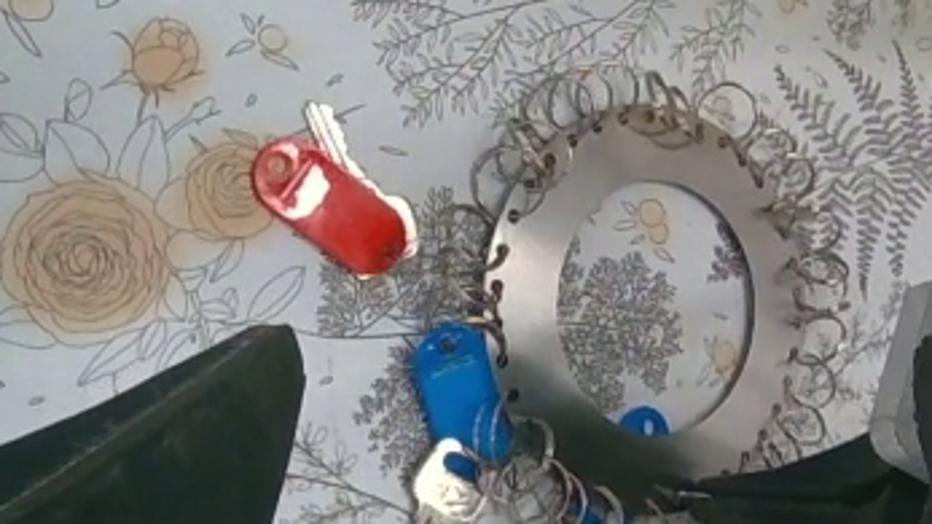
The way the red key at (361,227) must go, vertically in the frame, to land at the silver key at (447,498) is down.
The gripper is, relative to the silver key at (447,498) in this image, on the right.
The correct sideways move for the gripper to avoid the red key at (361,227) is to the right.
